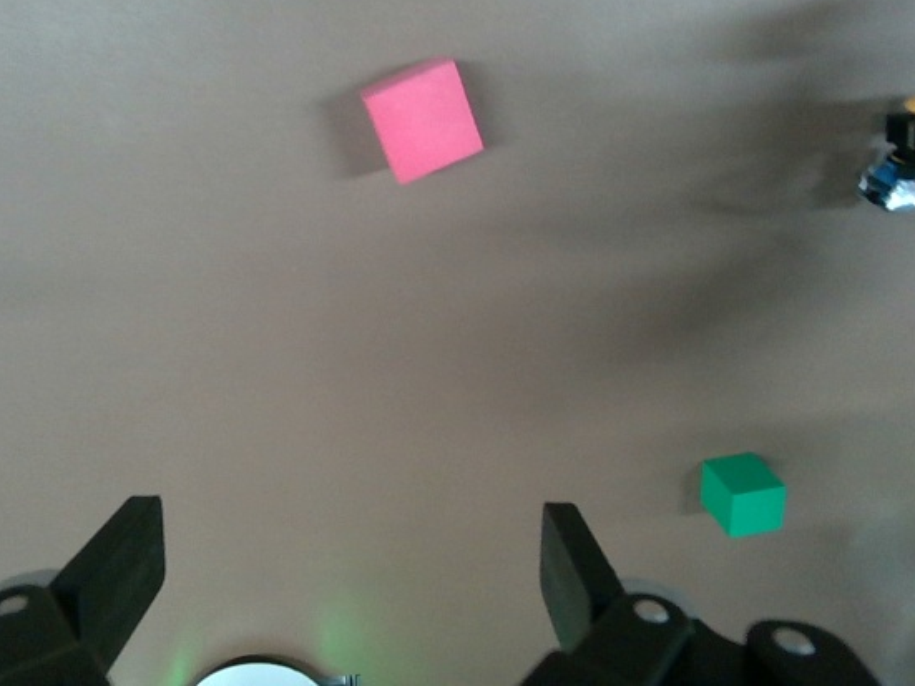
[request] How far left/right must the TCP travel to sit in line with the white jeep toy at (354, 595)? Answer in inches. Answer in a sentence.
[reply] I don't see the white jeep toy anywhere in the frame.
[request] Locate a red cube with one point.
[reply] (425, 120)
